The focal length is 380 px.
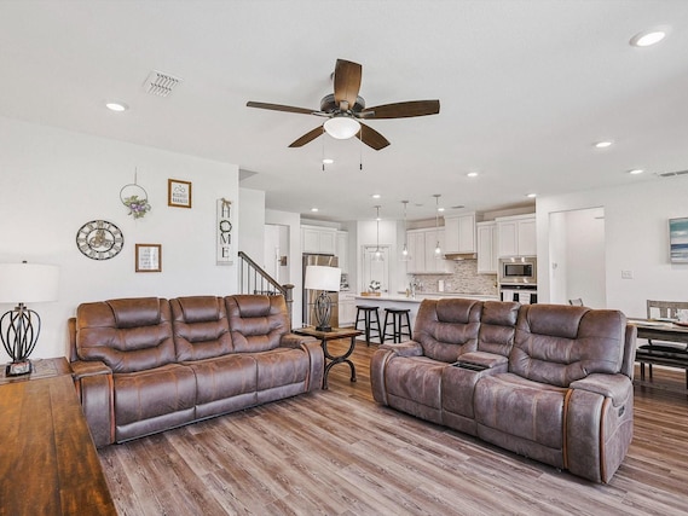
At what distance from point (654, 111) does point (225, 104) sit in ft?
11.4

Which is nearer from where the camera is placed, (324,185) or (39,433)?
(39,433)

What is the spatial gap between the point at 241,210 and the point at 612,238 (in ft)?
18.7

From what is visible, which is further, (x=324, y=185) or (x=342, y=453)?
(x=324, y=185)

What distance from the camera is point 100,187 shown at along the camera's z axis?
148 inches

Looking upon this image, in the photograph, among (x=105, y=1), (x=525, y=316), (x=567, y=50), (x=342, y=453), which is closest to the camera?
(x=105, y=1)

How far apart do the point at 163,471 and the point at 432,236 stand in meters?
7.26

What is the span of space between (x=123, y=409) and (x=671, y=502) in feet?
11.6

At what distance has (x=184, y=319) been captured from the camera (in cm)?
372

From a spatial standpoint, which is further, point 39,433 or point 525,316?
point 525,316

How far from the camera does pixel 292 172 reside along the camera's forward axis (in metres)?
5.00

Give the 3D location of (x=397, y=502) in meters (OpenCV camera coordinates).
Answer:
(0.30, 1.39, 2.18)

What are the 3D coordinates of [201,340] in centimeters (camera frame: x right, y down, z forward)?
(-140, 81, 373)

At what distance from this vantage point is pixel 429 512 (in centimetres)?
209

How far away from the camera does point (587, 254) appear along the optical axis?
22.9 ft

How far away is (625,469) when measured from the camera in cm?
256

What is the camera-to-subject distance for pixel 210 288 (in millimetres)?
4489

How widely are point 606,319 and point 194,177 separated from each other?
4234 millimetres

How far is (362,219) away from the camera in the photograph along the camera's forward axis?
9187mm

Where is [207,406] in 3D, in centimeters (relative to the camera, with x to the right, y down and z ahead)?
(-116, 127, 323)

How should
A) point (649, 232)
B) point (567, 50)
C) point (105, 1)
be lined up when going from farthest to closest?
point (649, 232) > point (567, 50) > point (105, 1)

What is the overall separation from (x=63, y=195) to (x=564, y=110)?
4.48m

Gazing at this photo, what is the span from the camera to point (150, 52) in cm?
229
